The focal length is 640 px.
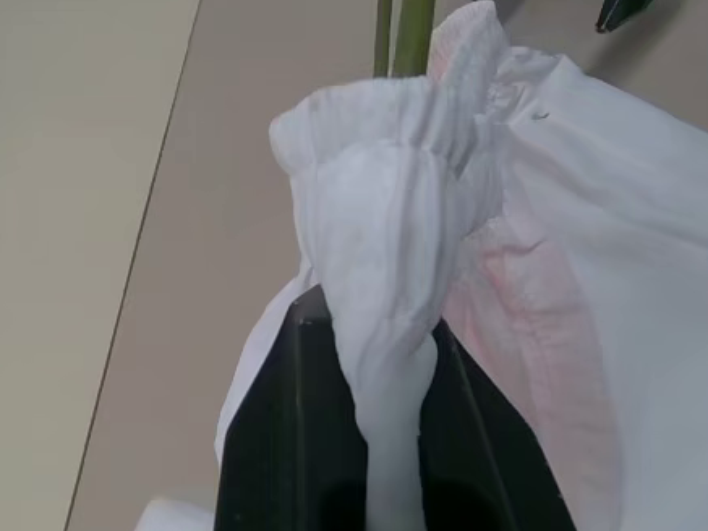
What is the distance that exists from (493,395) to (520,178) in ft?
0.640

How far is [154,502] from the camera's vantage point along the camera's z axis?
0.245 meters

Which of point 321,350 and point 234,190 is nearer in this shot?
point 321,350

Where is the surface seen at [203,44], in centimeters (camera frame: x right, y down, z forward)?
(-9.8, -14.4, 40.7)

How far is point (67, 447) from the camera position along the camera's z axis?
278 millimetres

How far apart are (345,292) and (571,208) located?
0.630 ft

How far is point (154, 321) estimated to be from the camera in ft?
0.957

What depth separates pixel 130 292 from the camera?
0.308 m

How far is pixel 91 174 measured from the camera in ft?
1.234

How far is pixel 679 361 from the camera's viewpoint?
8.15 inches

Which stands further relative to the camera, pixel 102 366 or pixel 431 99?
pixel 102 366

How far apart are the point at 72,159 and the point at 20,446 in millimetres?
188

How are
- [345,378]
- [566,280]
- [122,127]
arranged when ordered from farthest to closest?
[122,127] > [566,280] > [345,378]

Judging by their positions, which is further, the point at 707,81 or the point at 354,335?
the point at 707,81

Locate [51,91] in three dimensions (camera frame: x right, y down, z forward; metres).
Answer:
(-0.218, -0.126, 0.438)

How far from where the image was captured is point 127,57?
1.404ft

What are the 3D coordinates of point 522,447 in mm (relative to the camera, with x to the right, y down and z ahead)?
(17, 18, 65)

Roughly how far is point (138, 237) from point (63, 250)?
53 millimetres

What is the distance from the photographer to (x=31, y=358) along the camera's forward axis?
12.29 inches

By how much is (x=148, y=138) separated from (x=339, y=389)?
34.6 centimetres

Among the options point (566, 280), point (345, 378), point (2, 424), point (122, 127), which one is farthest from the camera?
point (122, 127)

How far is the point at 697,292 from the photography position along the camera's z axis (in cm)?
21.5

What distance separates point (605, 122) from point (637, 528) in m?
0.143
